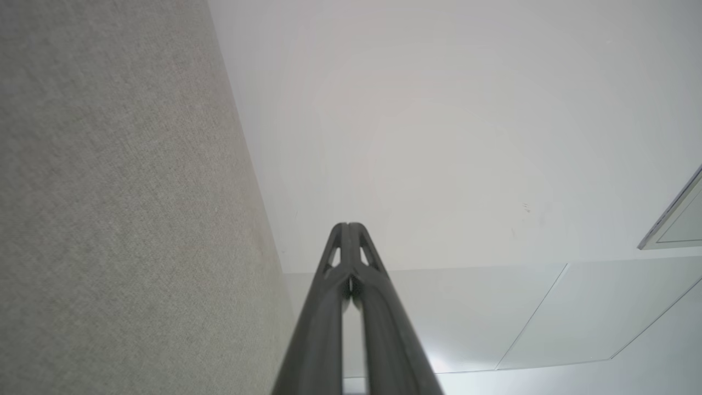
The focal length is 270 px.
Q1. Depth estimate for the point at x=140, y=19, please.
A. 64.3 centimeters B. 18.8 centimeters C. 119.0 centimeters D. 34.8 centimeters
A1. B

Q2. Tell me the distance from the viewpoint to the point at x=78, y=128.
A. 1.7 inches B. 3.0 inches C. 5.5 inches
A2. C

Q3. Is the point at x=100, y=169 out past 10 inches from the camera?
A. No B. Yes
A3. A

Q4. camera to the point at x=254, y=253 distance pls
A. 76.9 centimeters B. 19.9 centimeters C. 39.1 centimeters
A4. C

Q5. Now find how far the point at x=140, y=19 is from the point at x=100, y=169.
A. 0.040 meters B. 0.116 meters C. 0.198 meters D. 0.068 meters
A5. B

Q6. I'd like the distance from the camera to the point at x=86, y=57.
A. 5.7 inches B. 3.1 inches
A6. A

